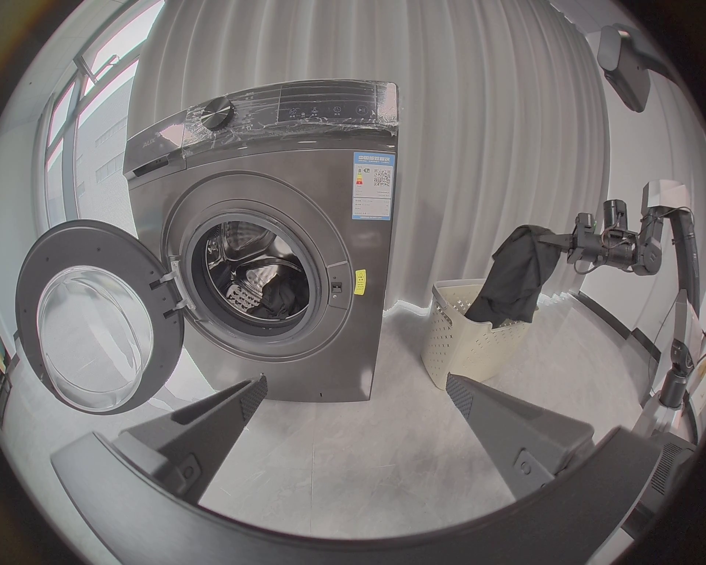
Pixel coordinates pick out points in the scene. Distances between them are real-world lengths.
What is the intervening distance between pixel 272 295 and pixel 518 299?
0.668 m

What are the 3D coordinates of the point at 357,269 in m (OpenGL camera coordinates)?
(0.008, 0.024, -0.362)

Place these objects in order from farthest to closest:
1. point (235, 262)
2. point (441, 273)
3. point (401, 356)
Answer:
point (441, 273)
point (401, 356)
point (235, 262)

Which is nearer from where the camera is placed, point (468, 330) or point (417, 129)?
point (468, 330)

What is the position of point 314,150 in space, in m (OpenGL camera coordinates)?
(-0.059, 0.205, -0.261)

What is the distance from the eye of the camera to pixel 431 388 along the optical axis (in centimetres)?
64.6

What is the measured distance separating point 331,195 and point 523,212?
120.7 centimetres

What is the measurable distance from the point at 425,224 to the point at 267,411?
1.059 m

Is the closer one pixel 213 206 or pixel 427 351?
pixel 213 206

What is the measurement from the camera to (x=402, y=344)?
86.7cm

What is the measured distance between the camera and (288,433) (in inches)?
19.21

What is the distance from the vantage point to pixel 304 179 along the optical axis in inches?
11.12

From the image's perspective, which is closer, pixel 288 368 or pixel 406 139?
pixel 288 368

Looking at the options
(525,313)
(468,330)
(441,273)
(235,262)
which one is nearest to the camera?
(525,313)

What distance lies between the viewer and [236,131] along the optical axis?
0.743ft

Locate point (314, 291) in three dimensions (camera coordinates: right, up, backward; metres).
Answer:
(-0.077, -0.019, -0.386)

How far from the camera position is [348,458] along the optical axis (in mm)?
433

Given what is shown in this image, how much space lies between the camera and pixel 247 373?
50.5 cm

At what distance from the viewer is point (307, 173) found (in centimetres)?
27.7

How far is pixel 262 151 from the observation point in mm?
254

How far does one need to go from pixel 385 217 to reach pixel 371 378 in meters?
0.448

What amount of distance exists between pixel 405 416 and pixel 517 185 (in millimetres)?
1268
